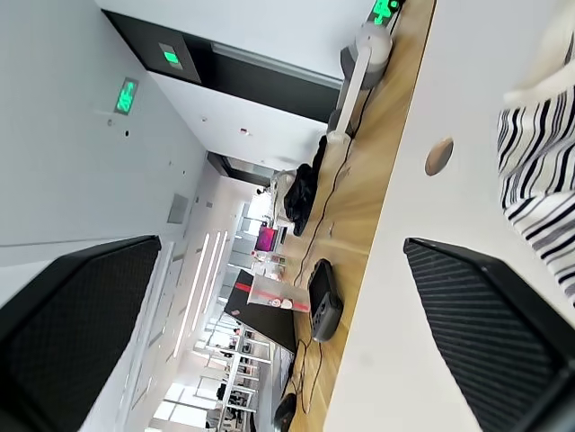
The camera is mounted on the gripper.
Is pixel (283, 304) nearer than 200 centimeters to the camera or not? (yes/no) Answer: yes
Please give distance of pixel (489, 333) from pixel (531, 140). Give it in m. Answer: 0.230
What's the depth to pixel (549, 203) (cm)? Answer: 18.4
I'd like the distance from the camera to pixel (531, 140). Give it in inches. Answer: 8.2
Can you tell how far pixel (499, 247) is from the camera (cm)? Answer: 22.2
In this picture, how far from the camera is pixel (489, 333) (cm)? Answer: 5.6
